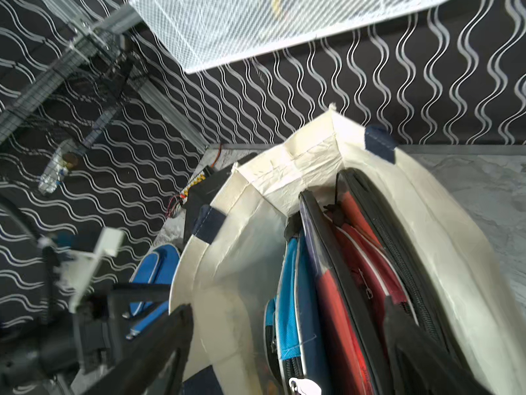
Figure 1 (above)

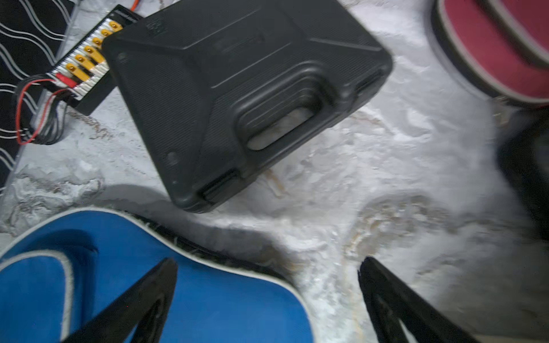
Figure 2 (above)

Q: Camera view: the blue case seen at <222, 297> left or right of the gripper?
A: left
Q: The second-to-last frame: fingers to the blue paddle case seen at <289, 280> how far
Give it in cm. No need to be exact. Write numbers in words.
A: seventeen centimetres
